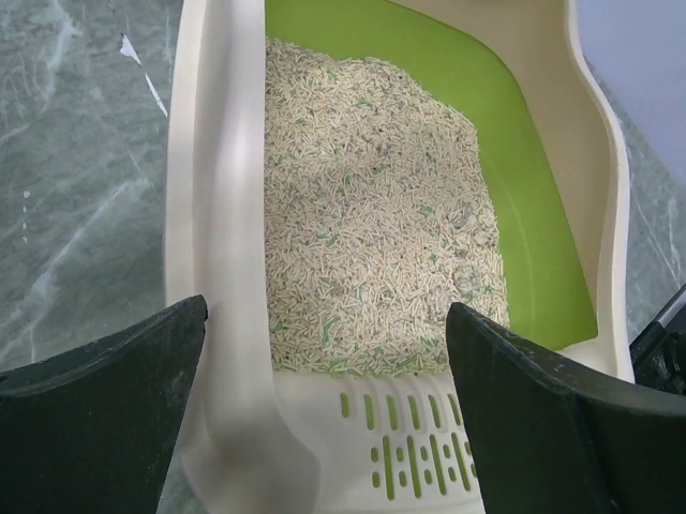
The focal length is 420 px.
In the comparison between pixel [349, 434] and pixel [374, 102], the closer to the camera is pixel [349, 434].
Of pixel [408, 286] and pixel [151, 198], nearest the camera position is pixel [151, 198].
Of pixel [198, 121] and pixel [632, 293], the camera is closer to pixel [198, 121].
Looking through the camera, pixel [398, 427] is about one hundred ninety-three millimetres away.
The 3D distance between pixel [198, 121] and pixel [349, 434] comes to one hundred sixty millimetres.
